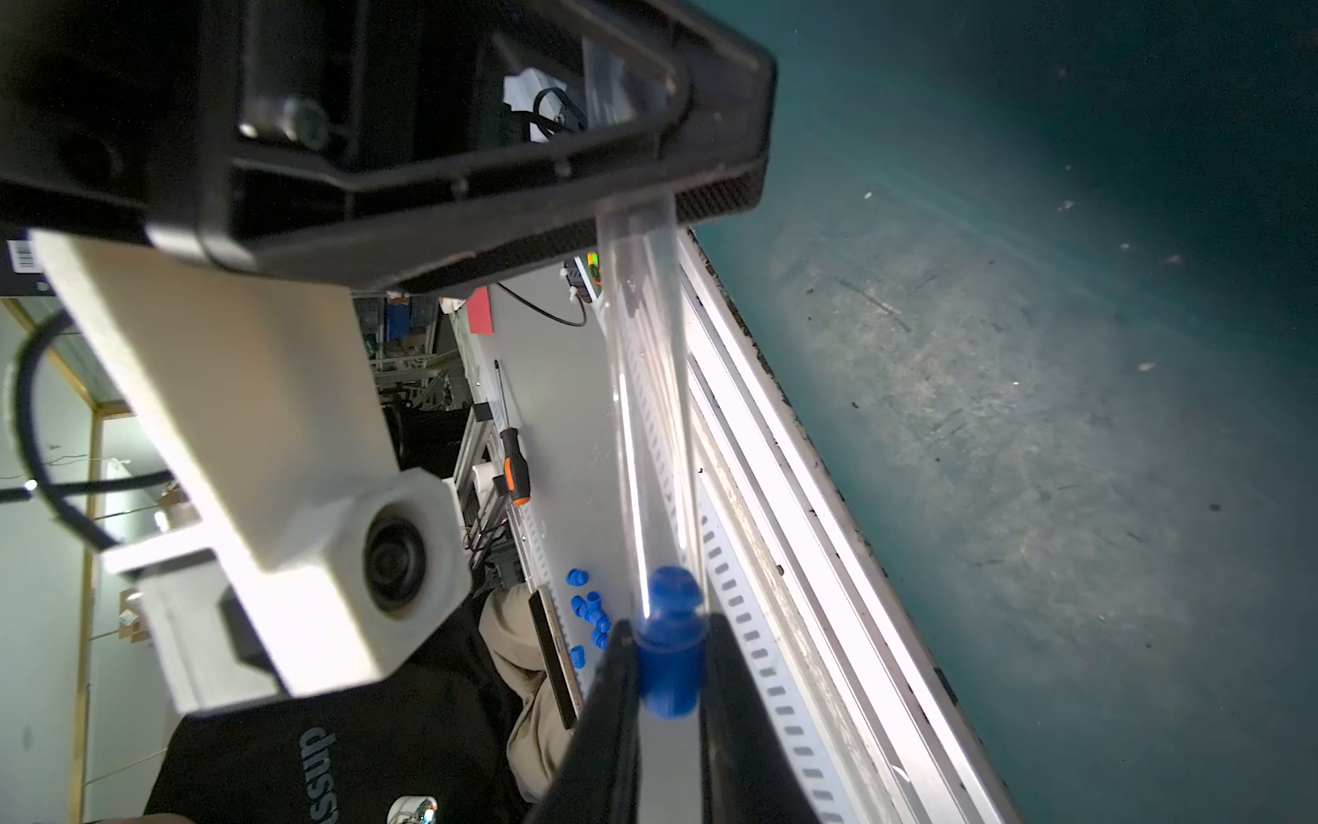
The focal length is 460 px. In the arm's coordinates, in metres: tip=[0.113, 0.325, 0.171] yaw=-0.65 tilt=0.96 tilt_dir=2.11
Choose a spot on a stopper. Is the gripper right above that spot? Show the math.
Stopper: at (671, 664)
Where the gripper would land: (973, 480)
Error right in the image: about 0.013 m, after correcting for the viewing angle (in raw pixels, the point is left of the landing spot)
Error up in the image: about 0.008 m, after correcting for the viewing angle (in raw pixels, the point is below the landing spot)
Image right, in the arm's axes = (cos(yaw), sin(yaw)) = (cos(-0.65), sin(-0.65)) = (0.796, -0.605)
Image up, in the arm's axes = (-sin(yaw), cos(yaw)) = (0.605, 0.796)
Move = error right * image right + error up * image up = 0.013 * (0.796, -0.605) + 0.008 * (0.605, 0.796) = (0.015, -0.001) m
New position = tip + move = (0.113, 0.325) + (0.015, -0.001) = (0.128, 0.324) m
Length of the move = sqrt(0.015^2 + (-0.001)^2) = 0.015 m
Lined up (within 0.02 m)? 0.015 < 0.02, so yes
